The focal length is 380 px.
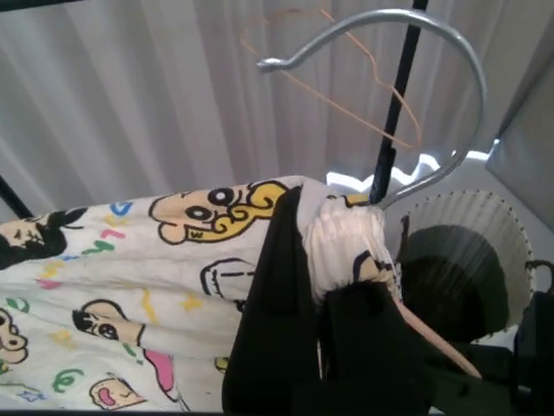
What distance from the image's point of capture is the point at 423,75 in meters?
1.462

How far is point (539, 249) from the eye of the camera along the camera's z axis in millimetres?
1450

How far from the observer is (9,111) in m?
1.086

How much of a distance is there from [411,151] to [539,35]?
62.3 centimetres

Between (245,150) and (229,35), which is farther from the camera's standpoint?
(245,150)

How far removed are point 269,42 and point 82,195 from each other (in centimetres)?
87.9

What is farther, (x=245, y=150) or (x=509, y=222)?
(x=245, y=150)

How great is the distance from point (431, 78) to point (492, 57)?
0.226 m

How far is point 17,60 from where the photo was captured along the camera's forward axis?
39.39 inches

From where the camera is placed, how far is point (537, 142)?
152.5 centimetres

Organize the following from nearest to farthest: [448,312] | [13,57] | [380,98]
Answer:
[13,57], [448,312], [380,98]

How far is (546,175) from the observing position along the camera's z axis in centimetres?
150.5

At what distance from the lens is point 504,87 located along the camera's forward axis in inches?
61.32

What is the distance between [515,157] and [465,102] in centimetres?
35.0

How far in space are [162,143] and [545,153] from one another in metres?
1.487

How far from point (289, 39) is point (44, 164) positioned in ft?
2.981

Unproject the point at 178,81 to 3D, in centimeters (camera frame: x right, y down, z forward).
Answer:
(-30.9, -39.7, 117.9)

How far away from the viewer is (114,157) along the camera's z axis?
1.318 m

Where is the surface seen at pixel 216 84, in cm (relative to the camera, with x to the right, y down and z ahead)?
(-19.6, -40.0, 122.5)

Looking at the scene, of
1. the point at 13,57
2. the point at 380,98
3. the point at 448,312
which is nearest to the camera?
the point at 13,57

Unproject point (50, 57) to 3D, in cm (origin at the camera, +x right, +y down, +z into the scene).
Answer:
(-61.8, -41.1, 101.4)

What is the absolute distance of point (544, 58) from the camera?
1453 millimetres

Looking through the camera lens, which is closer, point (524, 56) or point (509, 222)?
point (509, 222)
